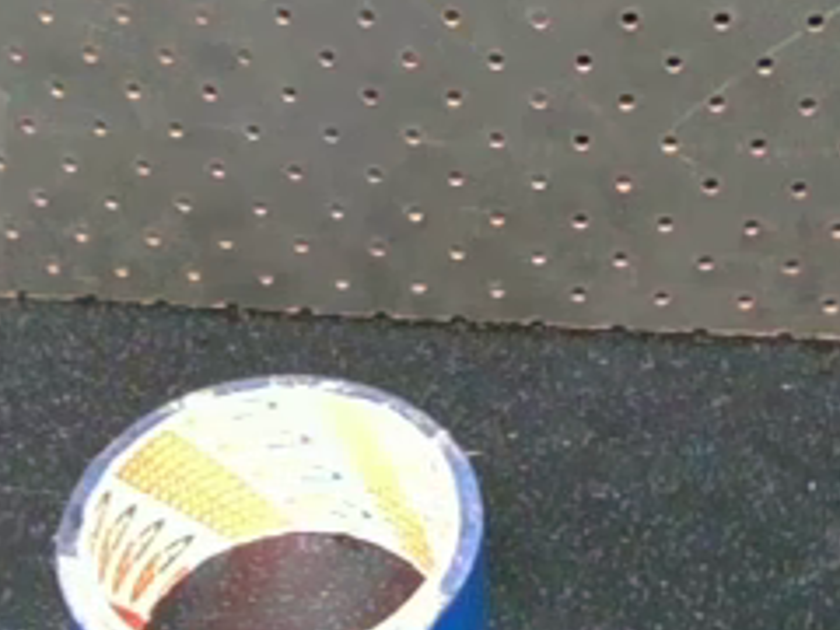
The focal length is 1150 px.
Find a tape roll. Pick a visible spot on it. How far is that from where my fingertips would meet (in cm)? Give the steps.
Where the fingertips would meet: pixel (417, 535), depth ≈ 9.9 cm
Tape roll: pixel (267, 544), depth ≈ 30.3 cm
Ahead = object depth - fingertip depth = 30.3 - 9.9 = 20.4 cm
Right of the fingertips ≈ -3.9 cm
Down from the fingertips ≈ 6.5 cm
Total distance = √(ahead² + right² + down²) = √(20.4² + (-3.9)² + 6.5²) = 21.8 cm
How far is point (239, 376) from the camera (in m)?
0.364
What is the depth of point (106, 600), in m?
0.230
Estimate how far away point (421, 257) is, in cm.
37.2
